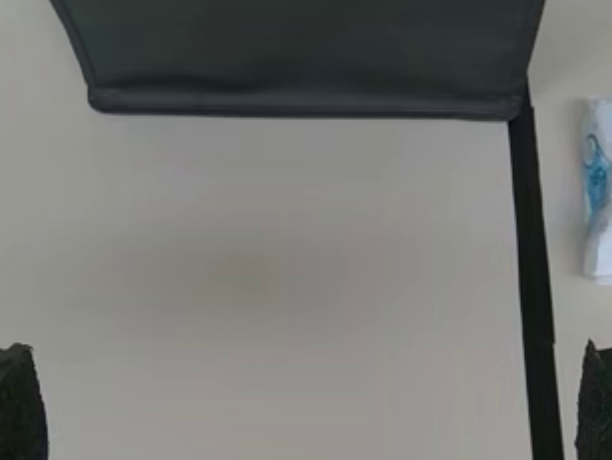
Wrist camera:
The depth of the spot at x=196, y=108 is 22 inches.
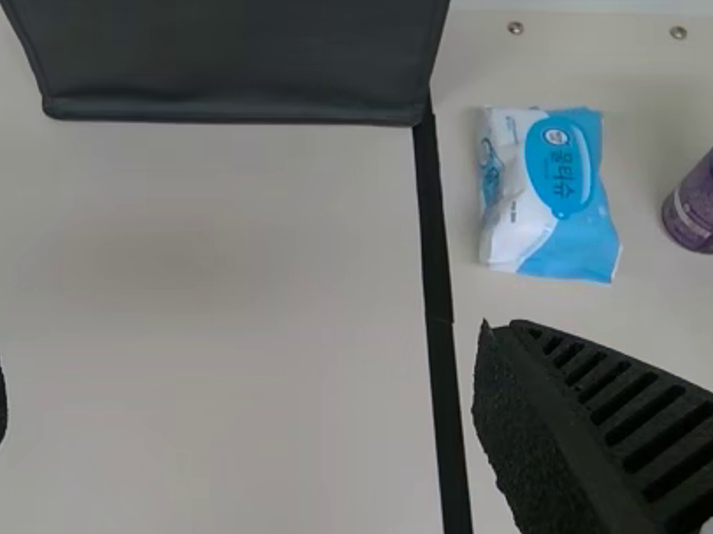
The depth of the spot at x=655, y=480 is 3 inches.
